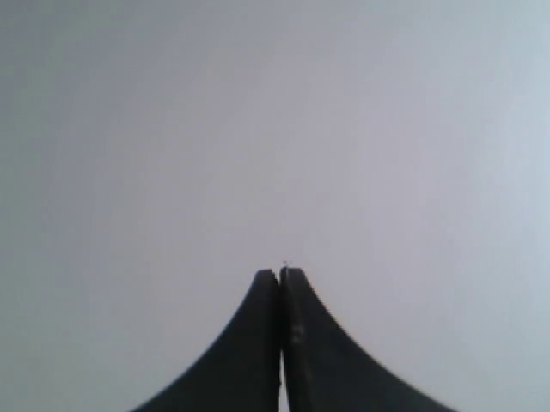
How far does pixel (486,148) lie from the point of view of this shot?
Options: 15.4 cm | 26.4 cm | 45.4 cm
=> 45.4 cm
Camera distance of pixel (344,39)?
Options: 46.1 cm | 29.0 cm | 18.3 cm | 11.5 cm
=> 46.1 cm
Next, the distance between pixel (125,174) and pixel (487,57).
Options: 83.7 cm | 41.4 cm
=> 41.4 cm
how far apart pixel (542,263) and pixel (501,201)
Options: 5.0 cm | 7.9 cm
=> 7.9 cm
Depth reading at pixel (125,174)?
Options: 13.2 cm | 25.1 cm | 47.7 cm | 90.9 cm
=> 47.7 cm
